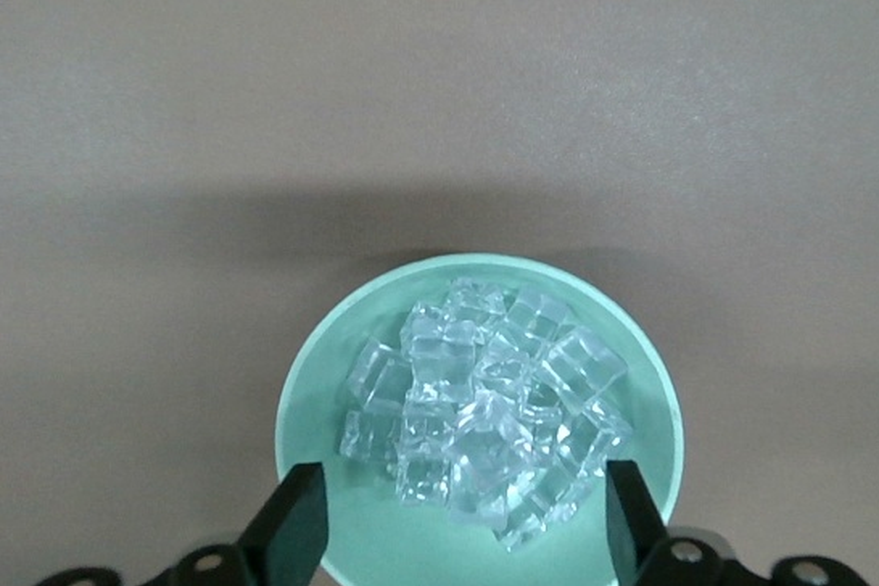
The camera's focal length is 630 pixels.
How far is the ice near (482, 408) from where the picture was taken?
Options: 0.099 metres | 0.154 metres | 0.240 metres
0.240 metres
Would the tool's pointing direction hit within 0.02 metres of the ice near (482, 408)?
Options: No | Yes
Yes
